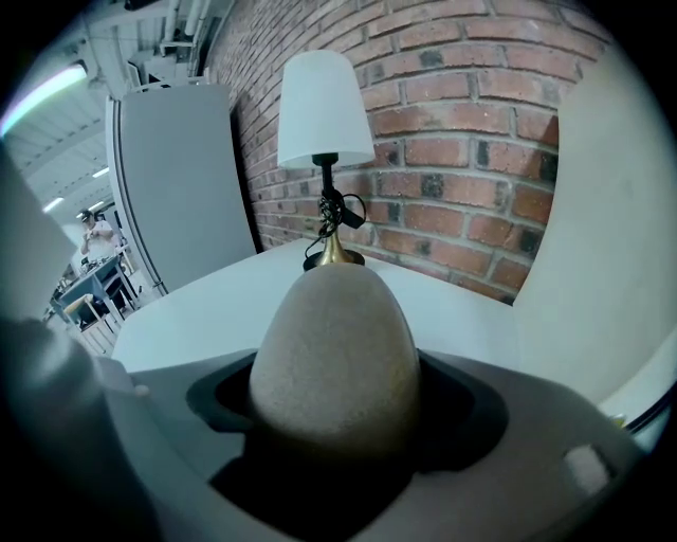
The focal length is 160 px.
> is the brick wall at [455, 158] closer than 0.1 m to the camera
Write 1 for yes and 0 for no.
0
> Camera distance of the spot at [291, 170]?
0.465 m
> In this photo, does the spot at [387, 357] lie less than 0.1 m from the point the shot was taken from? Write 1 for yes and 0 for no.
1
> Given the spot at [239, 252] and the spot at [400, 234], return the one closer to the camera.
the spot at [400, 234]
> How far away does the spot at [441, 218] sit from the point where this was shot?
0.252 m
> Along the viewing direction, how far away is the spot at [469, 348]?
0.163 m
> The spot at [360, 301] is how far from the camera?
0.085 m
